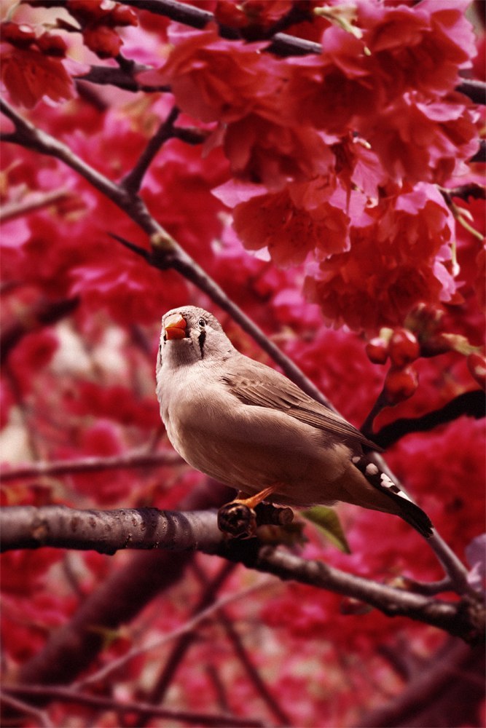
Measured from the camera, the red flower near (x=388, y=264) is 317 millimeters away.
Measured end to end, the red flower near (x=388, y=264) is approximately 48 millimeters.
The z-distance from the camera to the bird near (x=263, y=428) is 298 millimeters.
